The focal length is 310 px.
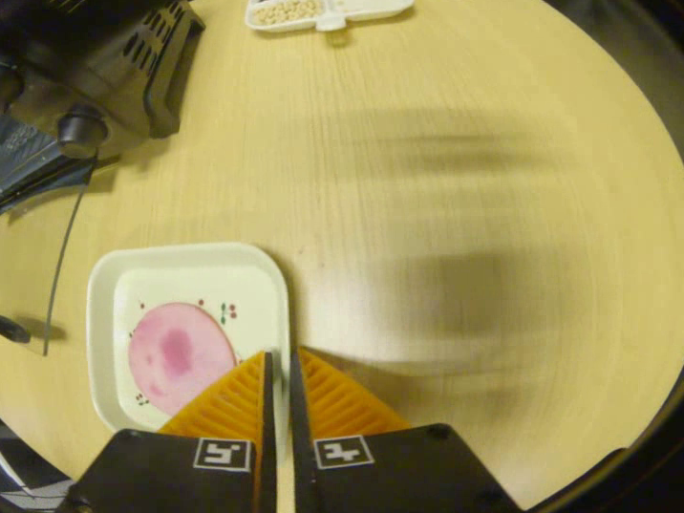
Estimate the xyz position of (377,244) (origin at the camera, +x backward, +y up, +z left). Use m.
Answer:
(-0.154, 0.007, -0.018)

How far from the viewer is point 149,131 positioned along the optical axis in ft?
0.552

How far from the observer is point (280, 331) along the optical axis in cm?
14.1

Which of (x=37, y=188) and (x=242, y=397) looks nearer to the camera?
(x=242, y=397)

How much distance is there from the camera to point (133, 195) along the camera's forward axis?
0.611 feet

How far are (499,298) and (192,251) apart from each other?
0.164 metres

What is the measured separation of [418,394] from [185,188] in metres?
0.198

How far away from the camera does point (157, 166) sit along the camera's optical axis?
0.188 meters

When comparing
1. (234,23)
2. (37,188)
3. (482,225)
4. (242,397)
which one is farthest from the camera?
(234,23)

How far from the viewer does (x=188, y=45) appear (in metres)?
0.217

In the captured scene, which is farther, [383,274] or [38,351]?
[38,351]

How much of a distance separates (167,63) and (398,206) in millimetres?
220

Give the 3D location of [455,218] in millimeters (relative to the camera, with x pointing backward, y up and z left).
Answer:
(-151, 21, -60)

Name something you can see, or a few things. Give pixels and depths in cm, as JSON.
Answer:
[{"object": "white square plate", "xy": [190, 255], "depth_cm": 15.5}, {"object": "oven", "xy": [61, 78], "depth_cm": 8.1}]

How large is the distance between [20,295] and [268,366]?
32.3 centimetres

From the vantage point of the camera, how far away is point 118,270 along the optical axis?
0.543 ft

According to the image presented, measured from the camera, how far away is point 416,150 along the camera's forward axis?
160 mm

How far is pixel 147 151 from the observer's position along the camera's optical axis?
193 millimetres
